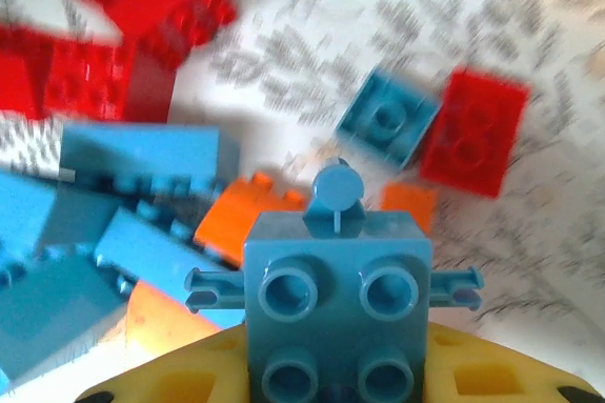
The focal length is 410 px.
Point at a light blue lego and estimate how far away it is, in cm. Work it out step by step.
Position in the image: (389, 118)
Endpoints: (353, 100), (422, 136)
Size in the image = √((422 - 353)² + (136 - 100)²) = 78 px
True size ≈ 3.1 cm
Distance from the camera = focal length · true size / size in the image = 410 · 3.1 / 78 = 16.3 cm
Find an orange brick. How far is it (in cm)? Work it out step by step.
Position in the image: (403, 197)
Endpoints: (382, 198), (434, 212)
Size in the image = √((434 - 382)² + (212 - 198)²) = 54 px
True size ≈ 2.0 cm
Distance from the camera = focal length · true size / size in the image = 410 · 2.0 / 54 = 15.2 cm
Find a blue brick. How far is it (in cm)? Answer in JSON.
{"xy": [57, 298], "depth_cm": 15.7}
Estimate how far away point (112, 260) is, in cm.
15.4
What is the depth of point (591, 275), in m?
0.178
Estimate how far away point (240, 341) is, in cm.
8.1
